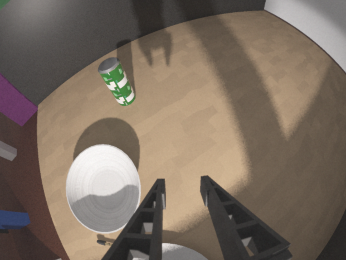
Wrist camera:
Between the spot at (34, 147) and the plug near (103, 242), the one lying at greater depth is the spot at (34, 147).
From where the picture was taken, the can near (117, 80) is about 28.9 centimetres away.
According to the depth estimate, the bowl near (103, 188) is 28.3 centimetres from the camera.
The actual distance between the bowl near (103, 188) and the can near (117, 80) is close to 24.4 centimetres.
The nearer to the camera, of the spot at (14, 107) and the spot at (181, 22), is the spot at (181, 22).
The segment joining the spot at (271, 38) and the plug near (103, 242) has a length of 100.3 centimetres.
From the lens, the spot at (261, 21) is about 59.6 centimetres away.
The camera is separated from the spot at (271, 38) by 50.3 centimetres.
